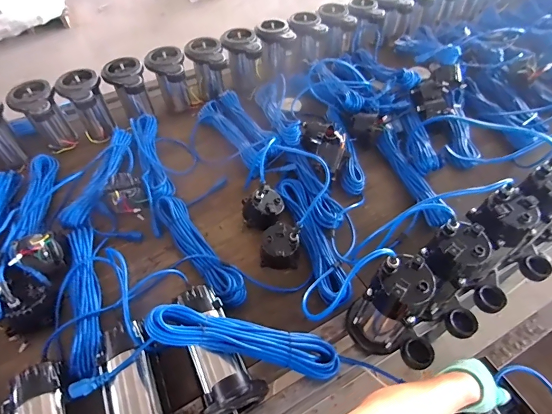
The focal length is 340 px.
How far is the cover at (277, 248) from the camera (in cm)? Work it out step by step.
Edges: (279, 220), (279, 269)
Physical size ≈ 11.5 cm
Size in the image = 269 - 220 = 49 px
Depth = focal length * physical size / size in the image = 340 * 11.5 / 49 = 79.8 cm
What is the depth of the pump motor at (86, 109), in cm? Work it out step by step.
Edges: (64, 73), (109, 140)
Physical size ≈ 24.6 cm
Size in the image = sqrt((109 - 64)^2 + (140 - 73)^2) = 81 px
Depth = focal length * physical size / size in the image = 340 * 24.6 / 81 = 103.3 cm
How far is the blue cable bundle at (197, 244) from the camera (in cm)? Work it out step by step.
Edges: (159, 199), (243, 303)
Physical size ≈ 31.9 cm
Size in the image = sqrt((243 - 159)^2 + (303 - 199)^2) = 134 px
Depth = focal length * physical size / size in the image = 340 * 31.9 / 134 = 80.9 cm
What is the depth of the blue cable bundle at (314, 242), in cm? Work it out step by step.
Edges: (286, 178), (341, 305)
Physical size ≈ 33.8 cm
Size in the image = sqrt((341 - 286)^2 + (305 - 178)^2) = 138 px
Depth = focal length * physical size / size in the image = 340 * 33.8 / 138 = 83.3 cm
